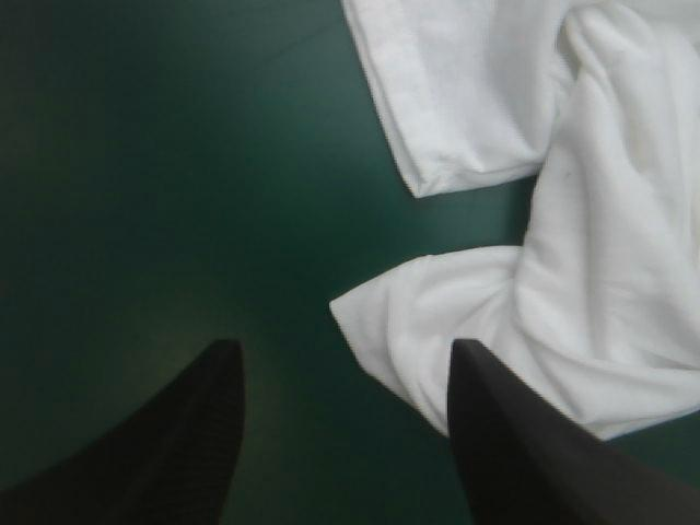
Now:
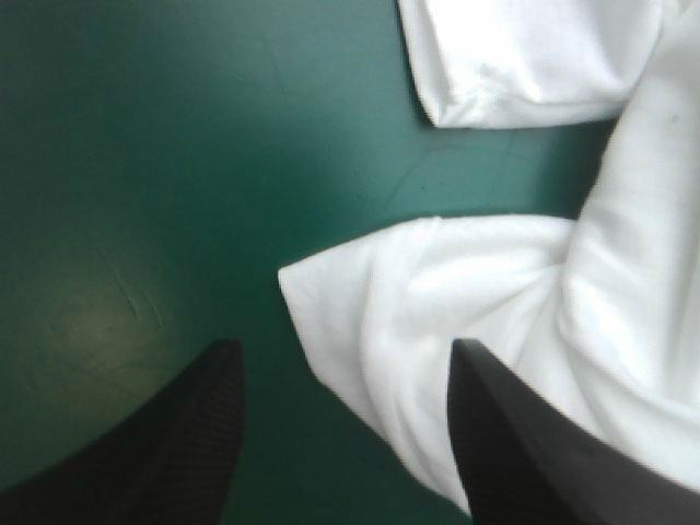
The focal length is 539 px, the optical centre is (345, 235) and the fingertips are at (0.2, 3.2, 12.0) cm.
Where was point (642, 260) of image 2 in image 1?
[560, 270]
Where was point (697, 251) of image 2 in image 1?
[592, 260]
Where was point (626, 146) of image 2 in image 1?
[543, 194]
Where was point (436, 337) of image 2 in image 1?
[439, 336]
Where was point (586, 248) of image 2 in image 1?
[527, 266]
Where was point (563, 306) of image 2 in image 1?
[516, 306]
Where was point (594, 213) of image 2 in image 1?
[529, 241]
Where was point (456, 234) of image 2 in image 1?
[442, 265]
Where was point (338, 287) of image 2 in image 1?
[369, 309]
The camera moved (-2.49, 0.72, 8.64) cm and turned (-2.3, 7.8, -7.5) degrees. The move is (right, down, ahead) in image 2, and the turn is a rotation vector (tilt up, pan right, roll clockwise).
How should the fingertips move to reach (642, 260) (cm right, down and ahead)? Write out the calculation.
In image 1: (560, 270)
Lens distortion: small
Corrected for the turn = (560, 270) rotated by (2.3, -7.8, 7.5) degrees = (474, 269)
Disparity in x = 474 - 642 = -168 px
Pixels from centre = 474 - 345 = 129 px
Depth = (focal length * move right - pixels from centre * move ahead) / disparity = (539 * (-2.49) - 129 * 8.64) / (-168) = (-1342.11 - 1114.56) / (-168) = -2456.67 / (-168) = 14.6 cm
Right of the camera = (x - centre x) * depth / focal length = (642 - 345) * 14.6 / 539 = 8.0 cm
Down from the camera = (y - centre y) * depth / focal length = (260 - 235) * 14.6 / 539 = 0.7 cm
Offset = (right, down, depth) - fingertips = (8.0, 0.7, 14.6) - (0.2, 3.2, 12.0) = (7.8, -2.5, 2.6) cm
Between the fingers? no
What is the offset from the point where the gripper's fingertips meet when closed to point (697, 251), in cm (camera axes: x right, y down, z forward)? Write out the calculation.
In image 1: (592, 260)
Lens distortion: small
Corrected for the turn = (592, 260) rotated by (2.3, -7.8, 7.5) degrees = (504, 263)
Disparity in x = 504 - 697 = -193 px
Pixels from centre = 504 - 345 = 159 px
Depth = (focal length * move right - pixels from centre * move ahead) / disparity = (539 * (-2.49) - 159 * 8.64) / (-193) = (-1342.11 - 1373.76) / (-193) = -2715.87 / (-193) = 14.1 cm
Right of the camera = (x - centre x) * depth / focal length = (697 - 345) * 14.1 / 539 = 9.2 cm
Down from the camera = (y - centre y) * depth / focal length = (251 - 235) * 14.1 / 539 = 0.4 cm
Offset = (right, down, depth) - fingertips = (9.2, 0.4, 14.1) - (0.2, 3.2, 12.0) = (9.0, -2.8, 2.1) cm
Between the fingers? no
